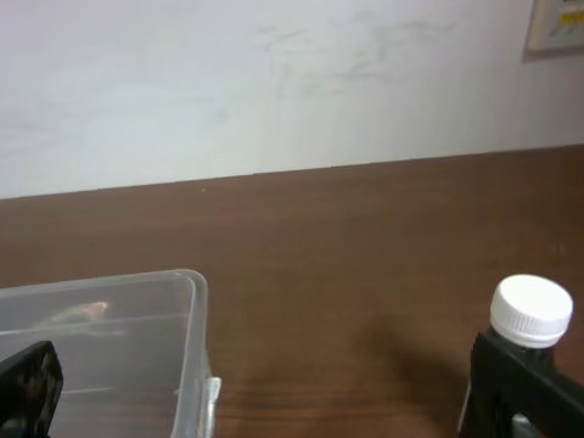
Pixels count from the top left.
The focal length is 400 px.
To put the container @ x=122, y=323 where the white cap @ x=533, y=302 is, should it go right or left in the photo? right
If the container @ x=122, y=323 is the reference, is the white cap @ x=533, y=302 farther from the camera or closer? closer
